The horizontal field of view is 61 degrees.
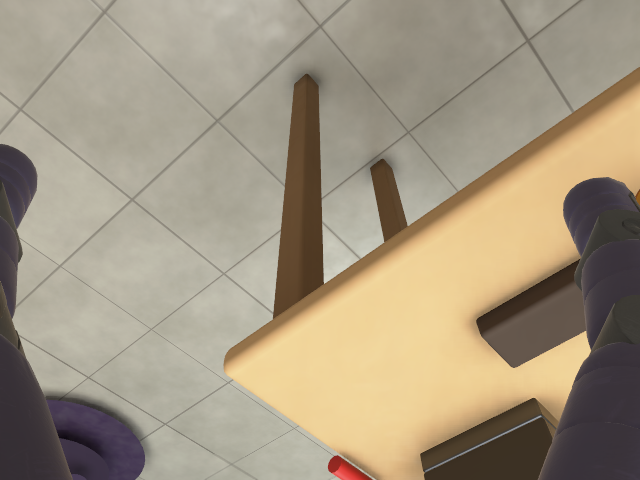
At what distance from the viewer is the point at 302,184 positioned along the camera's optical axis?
2.371 feet

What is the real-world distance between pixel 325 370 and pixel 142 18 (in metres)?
0.886

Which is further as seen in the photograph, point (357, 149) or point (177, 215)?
point (177, 215)

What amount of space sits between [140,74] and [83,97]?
0.140 metres

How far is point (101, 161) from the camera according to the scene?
48.81 inches

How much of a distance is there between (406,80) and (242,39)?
0.350m

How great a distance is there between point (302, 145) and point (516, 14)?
56.9 centimetres

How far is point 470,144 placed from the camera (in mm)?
1226

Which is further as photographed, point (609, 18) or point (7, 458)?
point (609, 18)

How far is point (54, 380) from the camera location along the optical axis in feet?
5.406

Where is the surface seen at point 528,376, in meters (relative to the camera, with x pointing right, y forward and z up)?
(0.186, 0.481, -0.122)

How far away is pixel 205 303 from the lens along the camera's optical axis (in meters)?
1.482

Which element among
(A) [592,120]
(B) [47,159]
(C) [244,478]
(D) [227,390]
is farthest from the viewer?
(C) [244,478]

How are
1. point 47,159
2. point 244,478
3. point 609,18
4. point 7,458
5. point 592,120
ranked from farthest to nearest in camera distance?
point 244,478 → point 47,159 → point 609,18 → point 592,120 → point 7,458

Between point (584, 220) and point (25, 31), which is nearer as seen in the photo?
point (584, 220)

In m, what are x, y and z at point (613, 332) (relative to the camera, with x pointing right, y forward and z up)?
(0.048, 0.088, -0.015)

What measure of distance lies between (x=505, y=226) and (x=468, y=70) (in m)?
0.836

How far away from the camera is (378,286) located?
0.422 m

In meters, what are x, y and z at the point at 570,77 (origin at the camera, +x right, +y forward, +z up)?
(0.531, 1.142, 0.344)

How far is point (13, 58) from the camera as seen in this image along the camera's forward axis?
1.108 metres

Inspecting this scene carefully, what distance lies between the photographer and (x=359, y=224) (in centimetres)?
134.3

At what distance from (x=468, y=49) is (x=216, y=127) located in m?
0.560

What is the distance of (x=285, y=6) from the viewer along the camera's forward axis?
1.058m
